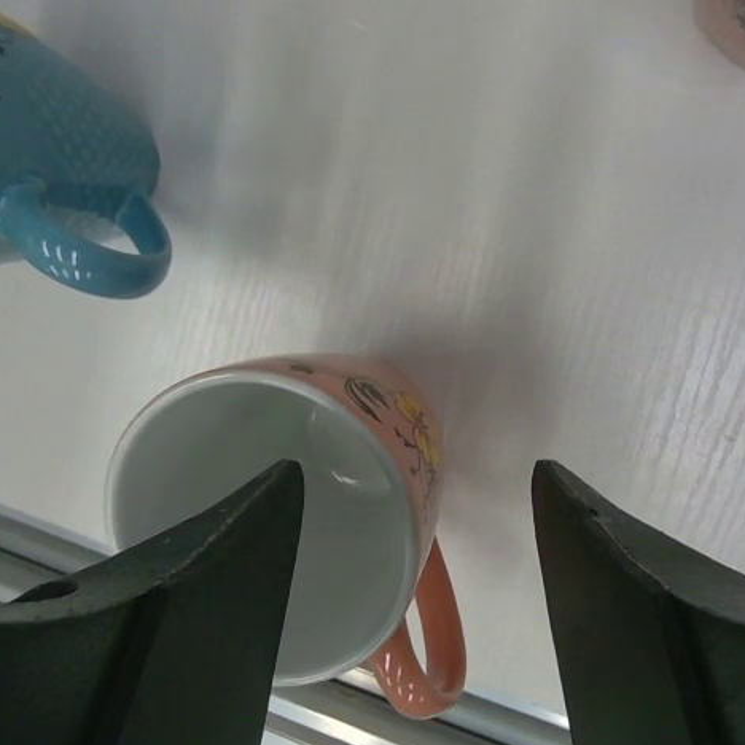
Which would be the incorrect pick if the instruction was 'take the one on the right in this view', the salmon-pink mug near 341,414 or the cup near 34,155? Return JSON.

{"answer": "the cup"}

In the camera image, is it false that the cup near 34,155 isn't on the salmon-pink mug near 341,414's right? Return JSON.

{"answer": "no"}

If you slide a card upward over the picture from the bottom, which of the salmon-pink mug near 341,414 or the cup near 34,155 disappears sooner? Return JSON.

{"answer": "the salmon-pink mug"}

